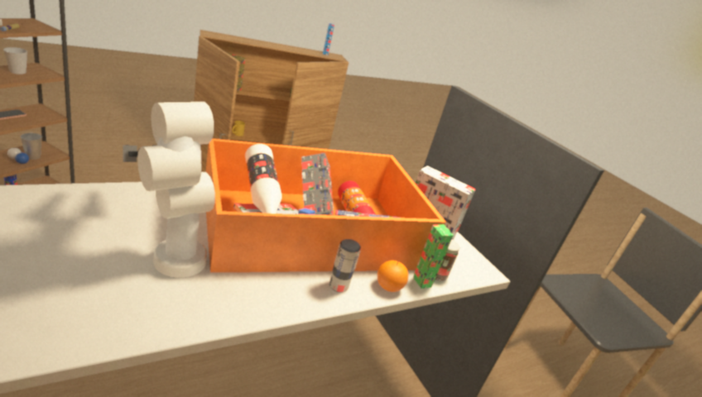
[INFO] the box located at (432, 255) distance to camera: 120 centimetres
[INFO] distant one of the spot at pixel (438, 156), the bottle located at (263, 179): The spot at pixel (438, 156)
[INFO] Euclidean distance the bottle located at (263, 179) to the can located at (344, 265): 31 centimetres
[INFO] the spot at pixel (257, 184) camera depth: 119 centimetres
